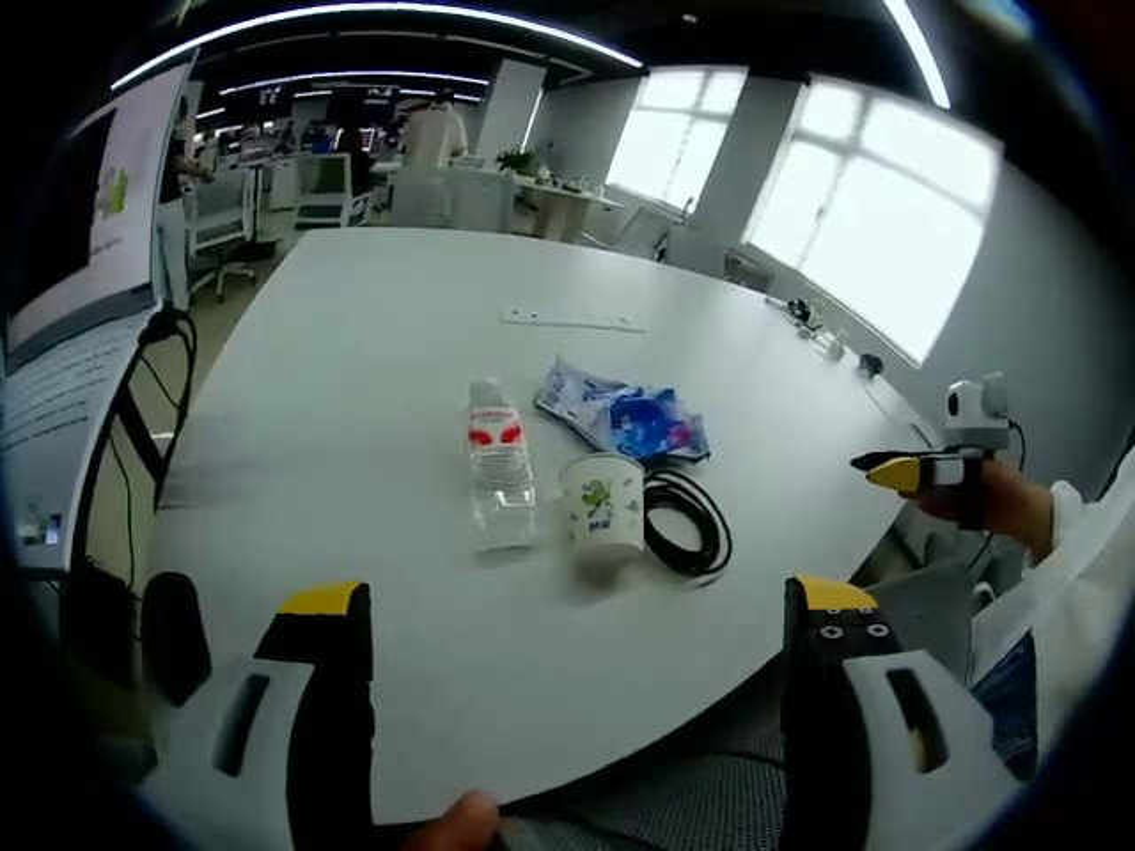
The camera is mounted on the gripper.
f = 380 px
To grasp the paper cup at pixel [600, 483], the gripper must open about 6.2 cm.
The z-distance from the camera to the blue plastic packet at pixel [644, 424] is 42.4 cm.
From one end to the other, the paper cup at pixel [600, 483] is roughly 9.0 cm.
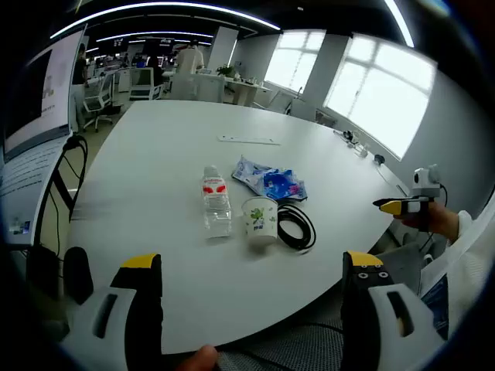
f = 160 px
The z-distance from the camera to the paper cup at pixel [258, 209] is 29.8 cm.
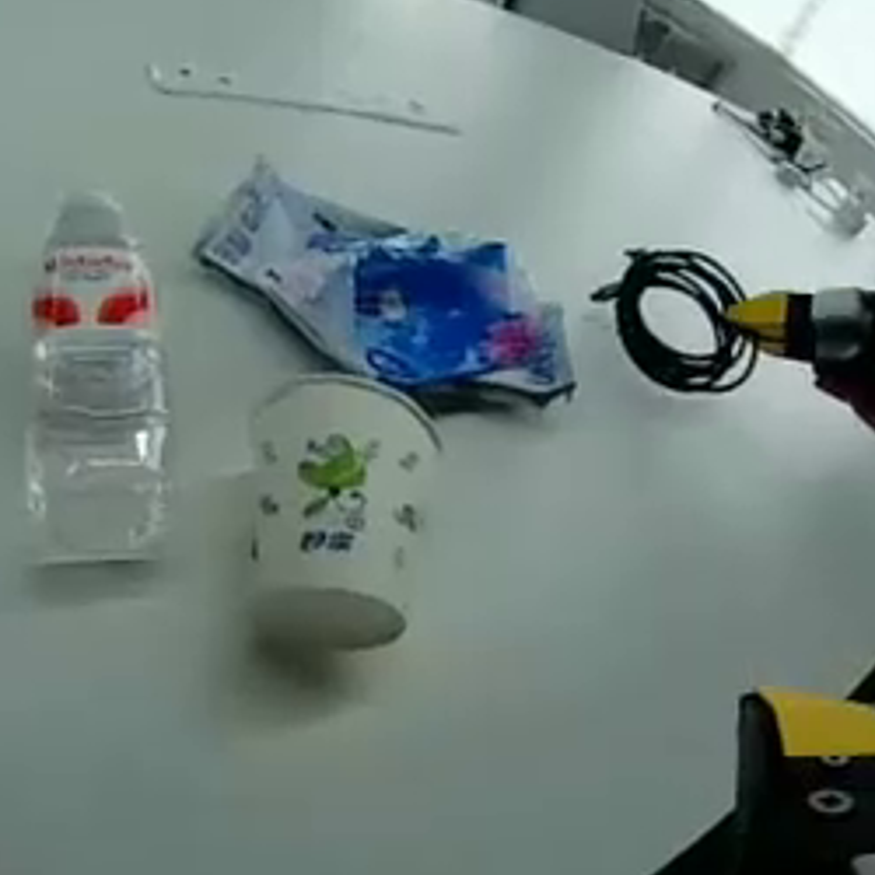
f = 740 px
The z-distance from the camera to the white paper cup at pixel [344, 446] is 24.8 cm.
